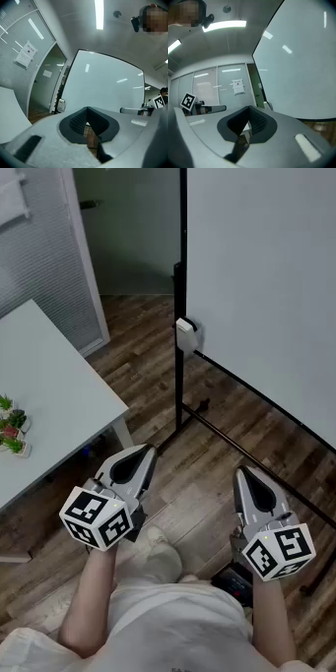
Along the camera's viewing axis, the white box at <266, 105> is 0.50 m out.
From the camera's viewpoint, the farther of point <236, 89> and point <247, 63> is point <247, 63>.
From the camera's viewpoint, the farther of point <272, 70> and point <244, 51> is point <244, 51>.
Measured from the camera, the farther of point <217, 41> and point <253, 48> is point <253, 48>.
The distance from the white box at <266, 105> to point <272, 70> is 0.37 m.
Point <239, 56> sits 1.92 m from the camera.
